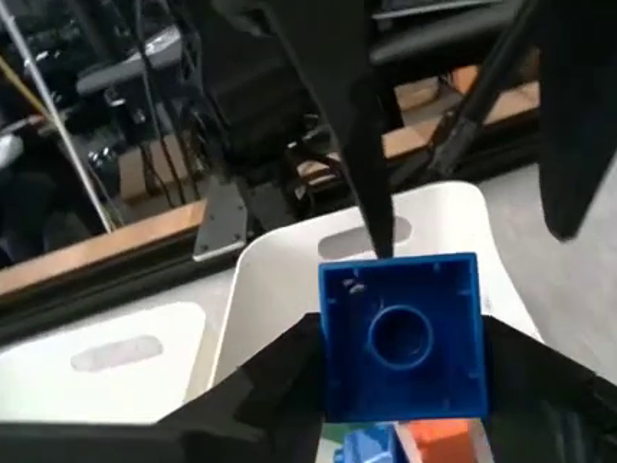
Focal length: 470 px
If this photo were placed immediately to the right of another photo, would the orange cube @ (442, 436) be closer to the join than to this photo's outer edge? Format: JSON
Answer: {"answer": "no"}
Does the left side of the frame lie nearer to the small blue cube @ (403, 334) than the right side does? Format: JSON
Answer: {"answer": "no"}
